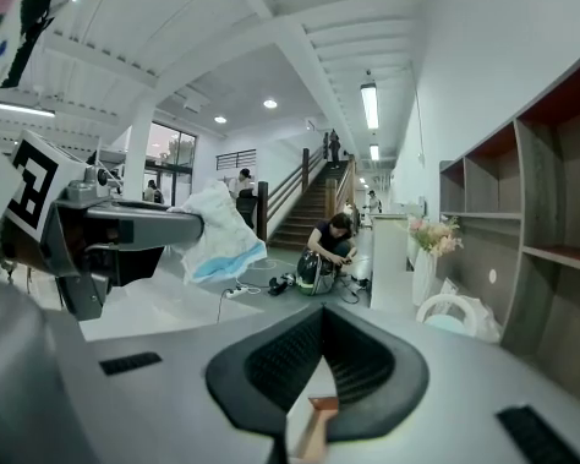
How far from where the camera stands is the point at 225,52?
141.9 cm

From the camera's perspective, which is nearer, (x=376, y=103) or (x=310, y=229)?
(x=376, y=103)

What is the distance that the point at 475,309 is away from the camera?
34.1cm

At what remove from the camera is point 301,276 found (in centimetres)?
167.7

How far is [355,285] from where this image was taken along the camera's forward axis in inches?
71.78

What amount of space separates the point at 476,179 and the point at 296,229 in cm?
344.4

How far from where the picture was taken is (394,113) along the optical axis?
257.5 cm

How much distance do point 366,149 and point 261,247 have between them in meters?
5.145

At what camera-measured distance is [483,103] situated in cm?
36.5

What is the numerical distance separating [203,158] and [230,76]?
332.6 centimetres

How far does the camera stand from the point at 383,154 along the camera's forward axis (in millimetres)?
3943

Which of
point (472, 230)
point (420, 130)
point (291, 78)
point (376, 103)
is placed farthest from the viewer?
point (291, 78)

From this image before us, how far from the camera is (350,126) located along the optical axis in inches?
132.64

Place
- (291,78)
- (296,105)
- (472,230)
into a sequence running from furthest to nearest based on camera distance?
(296,105) > (291,78) > (472,230)

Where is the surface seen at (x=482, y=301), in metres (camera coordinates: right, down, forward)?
(0.712, 0.298, 0.466)

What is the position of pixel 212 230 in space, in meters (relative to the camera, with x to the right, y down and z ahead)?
(-0.078, 0.000, 0.185)

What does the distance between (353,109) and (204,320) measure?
3635mm

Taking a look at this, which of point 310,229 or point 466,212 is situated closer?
point 466,212

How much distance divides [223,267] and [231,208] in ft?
0.201

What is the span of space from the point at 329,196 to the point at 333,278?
1.664 metres

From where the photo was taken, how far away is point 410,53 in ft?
4.089

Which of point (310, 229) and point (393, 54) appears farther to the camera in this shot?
point (310, 229)

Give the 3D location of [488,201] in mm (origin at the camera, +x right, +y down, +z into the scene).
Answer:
(664, -86, 406)
